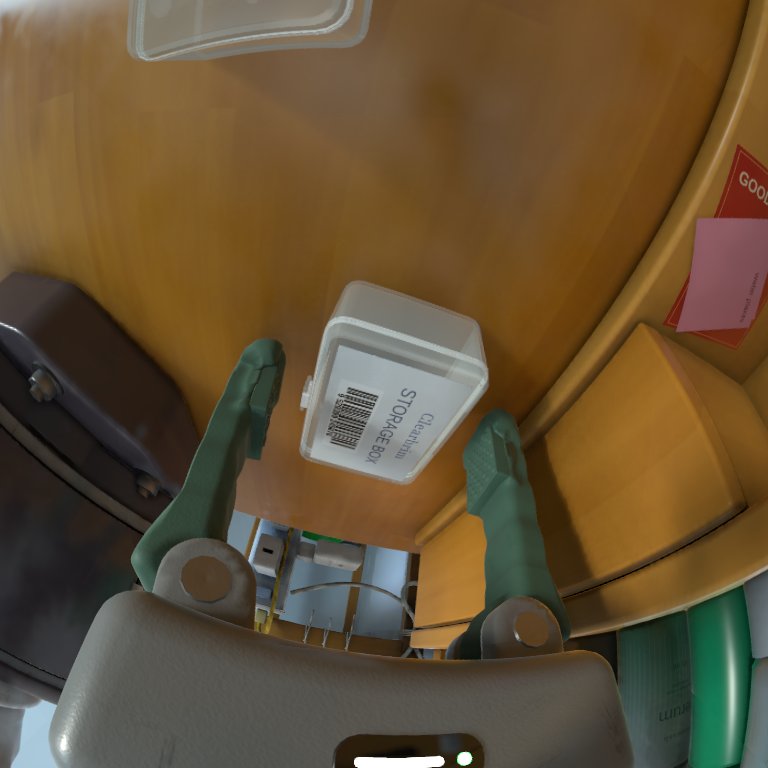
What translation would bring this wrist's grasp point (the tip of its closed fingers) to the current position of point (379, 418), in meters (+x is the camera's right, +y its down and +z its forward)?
(-0.001, 0.003, -0.012)

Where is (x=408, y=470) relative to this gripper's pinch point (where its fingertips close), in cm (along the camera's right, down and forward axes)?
(1.2, 2.9, 1.2)

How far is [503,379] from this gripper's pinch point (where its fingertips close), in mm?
57

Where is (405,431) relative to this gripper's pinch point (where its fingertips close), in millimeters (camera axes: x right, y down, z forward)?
(9, 9, -8)

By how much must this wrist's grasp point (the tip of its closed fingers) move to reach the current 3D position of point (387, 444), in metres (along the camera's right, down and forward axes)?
(0.003, 0.015, -0.001)

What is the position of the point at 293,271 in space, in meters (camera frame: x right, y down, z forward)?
(-0.034, -0.042, 0.121)

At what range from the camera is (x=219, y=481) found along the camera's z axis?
6.8 centimetres

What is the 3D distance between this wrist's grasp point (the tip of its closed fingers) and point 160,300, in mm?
117

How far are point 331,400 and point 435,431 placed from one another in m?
0.040

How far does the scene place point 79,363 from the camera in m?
0.126

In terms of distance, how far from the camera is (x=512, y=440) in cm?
12.4

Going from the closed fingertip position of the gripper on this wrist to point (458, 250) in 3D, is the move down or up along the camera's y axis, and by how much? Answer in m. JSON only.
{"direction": "up", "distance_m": 0.054}

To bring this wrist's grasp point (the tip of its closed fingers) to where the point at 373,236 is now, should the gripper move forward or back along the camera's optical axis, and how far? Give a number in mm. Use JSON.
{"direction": "back", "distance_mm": 27}

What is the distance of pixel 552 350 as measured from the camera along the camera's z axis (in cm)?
13.1

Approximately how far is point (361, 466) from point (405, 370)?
6.3 cm

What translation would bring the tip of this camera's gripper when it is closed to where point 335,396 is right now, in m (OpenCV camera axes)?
(-0.016, -0.005, -0.018)

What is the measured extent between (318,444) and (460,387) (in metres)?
0.067

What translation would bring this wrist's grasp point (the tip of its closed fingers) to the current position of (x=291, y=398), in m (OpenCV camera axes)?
(-0.047, -0.002, 0.039)

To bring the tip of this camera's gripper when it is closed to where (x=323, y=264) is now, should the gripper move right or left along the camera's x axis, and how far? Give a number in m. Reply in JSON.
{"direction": "left", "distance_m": 0.021}

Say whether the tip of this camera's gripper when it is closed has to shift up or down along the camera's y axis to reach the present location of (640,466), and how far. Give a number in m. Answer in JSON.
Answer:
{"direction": "down", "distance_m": 0.017}
